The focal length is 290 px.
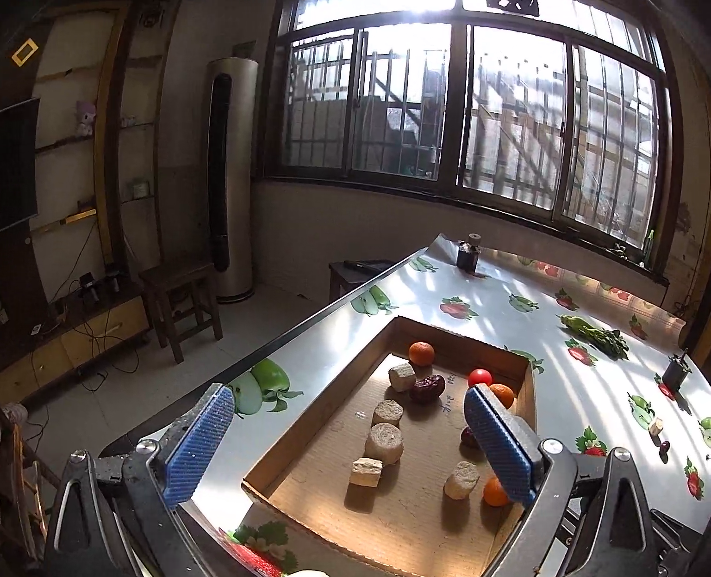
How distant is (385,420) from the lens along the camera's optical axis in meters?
0.247

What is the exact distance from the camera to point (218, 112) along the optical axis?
1347mm

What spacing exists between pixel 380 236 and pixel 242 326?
0.981 metres

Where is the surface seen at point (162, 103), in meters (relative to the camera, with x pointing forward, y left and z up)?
(1.154, 1.157, 1.150)

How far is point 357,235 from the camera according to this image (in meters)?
1.617

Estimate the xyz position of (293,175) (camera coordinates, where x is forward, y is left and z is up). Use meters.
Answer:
(1.835, 0.423, 0.785)

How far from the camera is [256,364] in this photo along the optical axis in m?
0.287

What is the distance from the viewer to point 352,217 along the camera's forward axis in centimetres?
159.4

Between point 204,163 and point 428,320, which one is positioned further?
point 204,163

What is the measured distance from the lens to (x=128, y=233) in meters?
1.306

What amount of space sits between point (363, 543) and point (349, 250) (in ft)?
5.201

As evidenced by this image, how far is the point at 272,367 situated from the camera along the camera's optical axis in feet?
0.970

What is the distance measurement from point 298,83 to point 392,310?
1.915 metres

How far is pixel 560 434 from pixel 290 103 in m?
2.213

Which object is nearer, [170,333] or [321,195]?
[170,333]

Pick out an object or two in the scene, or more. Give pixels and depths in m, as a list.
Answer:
- cardboard tray (304, 426): 0.225 m

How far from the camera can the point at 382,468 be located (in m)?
0.192

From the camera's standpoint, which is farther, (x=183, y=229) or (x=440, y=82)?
(x=183, y=229)
